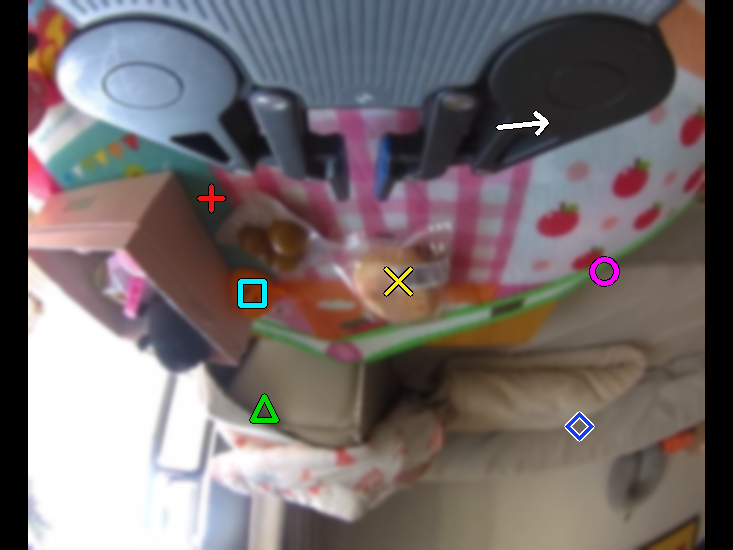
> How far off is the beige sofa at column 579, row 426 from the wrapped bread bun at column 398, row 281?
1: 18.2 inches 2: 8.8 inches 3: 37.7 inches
3
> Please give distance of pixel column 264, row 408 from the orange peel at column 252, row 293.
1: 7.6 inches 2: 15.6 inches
1
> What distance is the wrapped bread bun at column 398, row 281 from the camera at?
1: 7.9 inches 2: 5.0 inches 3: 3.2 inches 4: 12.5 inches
1
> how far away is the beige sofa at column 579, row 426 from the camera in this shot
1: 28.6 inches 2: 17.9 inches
1
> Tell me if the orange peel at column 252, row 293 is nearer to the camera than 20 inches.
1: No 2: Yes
2
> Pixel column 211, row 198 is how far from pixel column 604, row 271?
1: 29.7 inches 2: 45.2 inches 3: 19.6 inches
3
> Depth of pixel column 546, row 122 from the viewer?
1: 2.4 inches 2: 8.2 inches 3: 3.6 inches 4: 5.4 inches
1
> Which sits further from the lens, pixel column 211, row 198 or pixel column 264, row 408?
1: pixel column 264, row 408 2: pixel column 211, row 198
1
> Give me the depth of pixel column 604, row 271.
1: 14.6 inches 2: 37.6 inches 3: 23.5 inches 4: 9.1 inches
1
